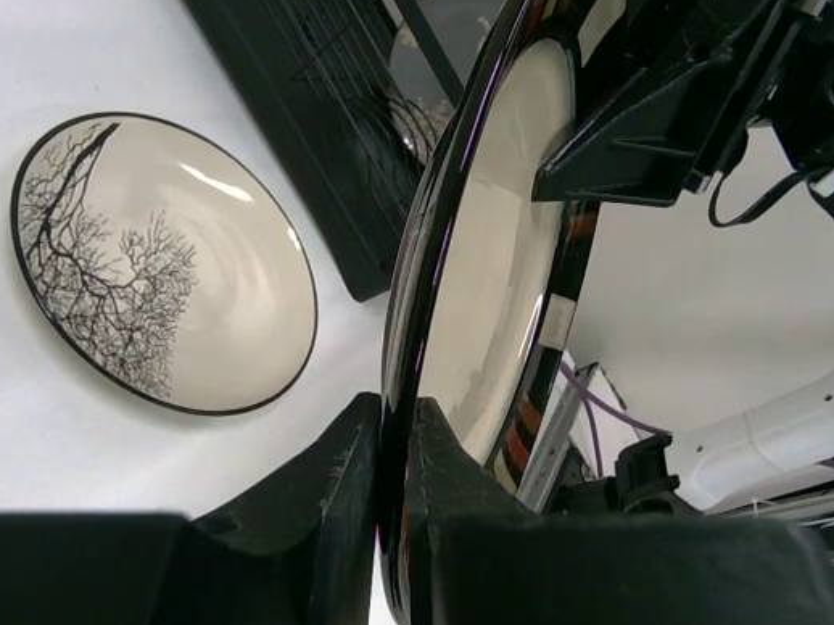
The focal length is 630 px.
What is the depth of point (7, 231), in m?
0.341
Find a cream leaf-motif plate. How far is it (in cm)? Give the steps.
Position in the image: (160, 256)
Endpoints: (41, 139), (288, 386)
Apparent size = sqrt((288 - 41)^2 + (386 - 139)^2) = 349 px
True size ≈ 20.9 cm
Depth = focal length * true size / apparent size = 630 * 20.9 / 349 = 37.7 cm
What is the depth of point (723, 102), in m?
0.249
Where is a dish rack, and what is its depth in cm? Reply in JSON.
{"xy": [300, 18], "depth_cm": 61.9}
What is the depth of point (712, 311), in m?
0.893
